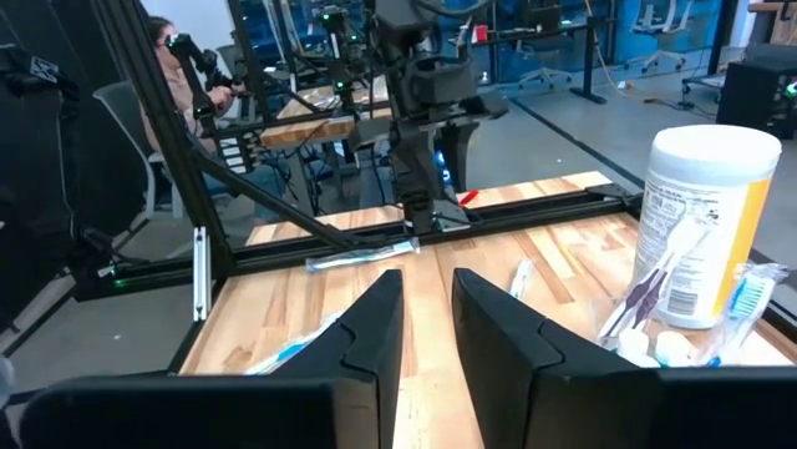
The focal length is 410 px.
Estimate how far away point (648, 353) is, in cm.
35.5
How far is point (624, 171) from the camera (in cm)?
270.7
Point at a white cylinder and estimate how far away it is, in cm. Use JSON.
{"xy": [712, 160], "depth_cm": 37.9}
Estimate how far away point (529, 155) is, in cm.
323.5
